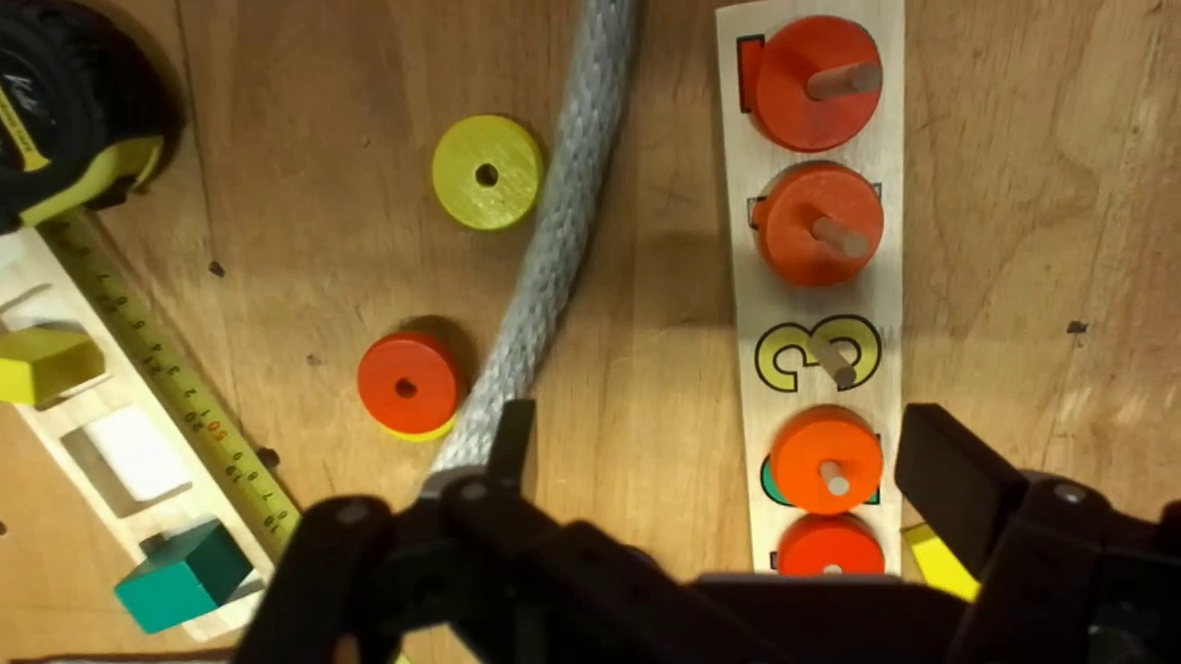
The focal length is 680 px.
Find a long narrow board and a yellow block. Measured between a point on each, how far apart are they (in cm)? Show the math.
Long narrow board: pixel (851, 312), depth ≈ 22.3 cm
Yellow block: pixel (51, 358), depth ≈ 23.5 cm
Gap across the image ≈ 27.4 cm
Depth gap = 23.5 - 22.3 = 1.2 cm
Straight-line distance = sqrt(gap across the image^2 + depth gap^2) = sqrt(27.4^2 + 1.2^2) = 27.4 cm
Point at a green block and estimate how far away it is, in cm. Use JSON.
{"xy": [182, 582], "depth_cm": 25.1}
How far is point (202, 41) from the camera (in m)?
0.22
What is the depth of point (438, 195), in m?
0.22
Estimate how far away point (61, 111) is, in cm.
19.8
